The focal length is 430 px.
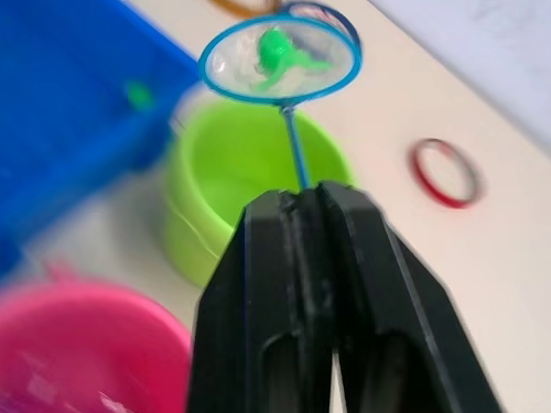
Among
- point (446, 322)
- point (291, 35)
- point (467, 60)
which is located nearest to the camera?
point (446, 322)

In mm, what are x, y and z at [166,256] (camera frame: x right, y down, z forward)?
(-71, 32, 283)

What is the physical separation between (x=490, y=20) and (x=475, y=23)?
0.02m

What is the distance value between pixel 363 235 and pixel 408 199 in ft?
1.31

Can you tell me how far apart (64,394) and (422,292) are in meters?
0.21

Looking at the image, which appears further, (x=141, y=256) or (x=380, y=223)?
(x=141, y=256)

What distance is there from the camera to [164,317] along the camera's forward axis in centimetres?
19.4

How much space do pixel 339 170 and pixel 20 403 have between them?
21.3 cm

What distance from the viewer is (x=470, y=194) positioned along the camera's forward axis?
0.50 m

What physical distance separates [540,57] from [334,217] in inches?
25.73

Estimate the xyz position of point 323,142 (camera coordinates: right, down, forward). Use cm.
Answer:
(3.1, -4.2, 28.3)

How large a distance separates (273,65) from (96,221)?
0.509 feet

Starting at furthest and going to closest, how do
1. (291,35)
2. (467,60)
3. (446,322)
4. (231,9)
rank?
(467,60) → (231,9) → (291,35) → (446,322)

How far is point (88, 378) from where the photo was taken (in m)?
0.22

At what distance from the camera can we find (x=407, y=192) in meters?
0.46

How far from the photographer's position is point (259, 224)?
0.07 metres

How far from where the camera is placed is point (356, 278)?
63 millimetres

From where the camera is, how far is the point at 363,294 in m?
0.06

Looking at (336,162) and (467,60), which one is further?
(467,60)

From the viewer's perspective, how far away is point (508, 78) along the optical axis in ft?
2.03

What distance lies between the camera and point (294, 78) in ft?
0.67

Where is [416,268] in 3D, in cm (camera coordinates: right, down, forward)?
(2.1, 0.9, 6.6)
